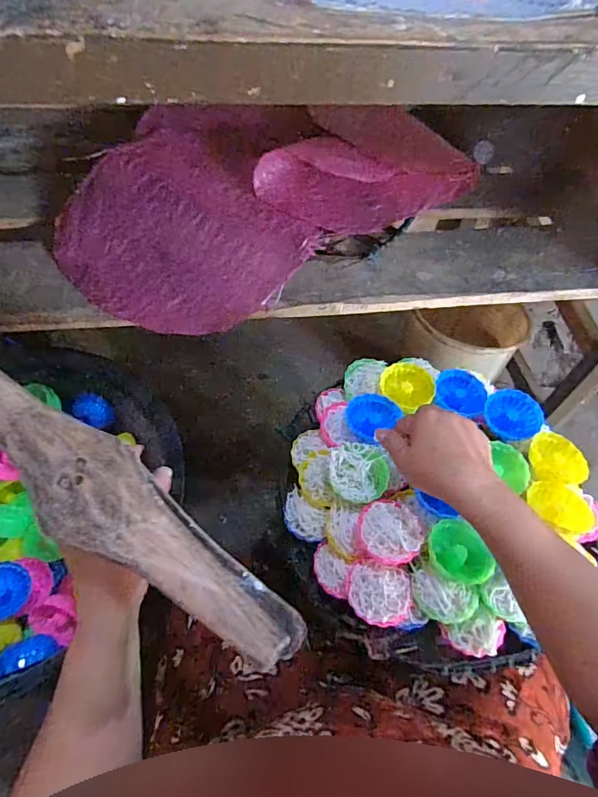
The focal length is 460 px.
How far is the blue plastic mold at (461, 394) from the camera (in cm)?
55.3
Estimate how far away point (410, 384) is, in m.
0.534
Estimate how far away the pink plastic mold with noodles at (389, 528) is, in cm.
43.7
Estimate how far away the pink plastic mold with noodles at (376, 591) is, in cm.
41.9
